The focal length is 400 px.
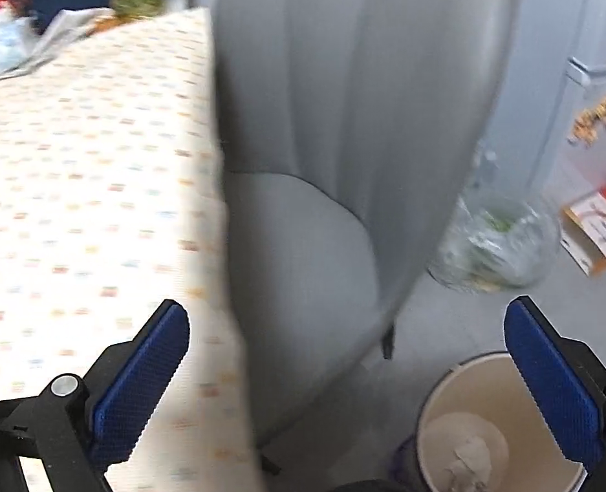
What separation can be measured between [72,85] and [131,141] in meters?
0.182

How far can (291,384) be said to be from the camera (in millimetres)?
469

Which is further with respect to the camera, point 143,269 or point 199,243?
point 199,243

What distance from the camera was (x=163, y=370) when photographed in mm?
97

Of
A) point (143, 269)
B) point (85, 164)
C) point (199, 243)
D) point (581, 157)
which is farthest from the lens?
point (581, 157)

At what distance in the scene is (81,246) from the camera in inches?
9.06

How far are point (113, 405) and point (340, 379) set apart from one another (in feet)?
1.502

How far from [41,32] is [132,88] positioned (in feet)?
1.239

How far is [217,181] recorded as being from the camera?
0.995ft

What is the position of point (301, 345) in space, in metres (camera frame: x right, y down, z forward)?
(-0.004, 0.127, 0.499)

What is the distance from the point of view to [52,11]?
487 mm

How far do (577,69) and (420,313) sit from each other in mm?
701

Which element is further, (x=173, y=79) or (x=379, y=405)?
(x=379, y=405)

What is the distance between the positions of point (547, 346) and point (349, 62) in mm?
502

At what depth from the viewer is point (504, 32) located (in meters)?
0.285

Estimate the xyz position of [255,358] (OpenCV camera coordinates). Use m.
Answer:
(-0.061, 0.144, 0.493)

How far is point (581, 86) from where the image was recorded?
648 millimetres

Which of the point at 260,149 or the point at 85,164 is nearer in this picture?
the point at 85,164

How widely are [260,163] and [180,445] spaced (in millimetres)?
582

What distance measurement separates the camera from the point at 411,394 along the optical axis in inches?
33.85

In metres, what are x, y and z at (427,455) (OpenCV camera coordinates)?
(0.203, 0.373, 0.603)

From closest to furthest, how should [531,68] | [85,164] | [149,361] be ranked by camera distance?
[149,361] → [85,164] → [531,68]

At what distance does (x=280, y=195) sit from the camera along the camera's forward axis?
66.4cm
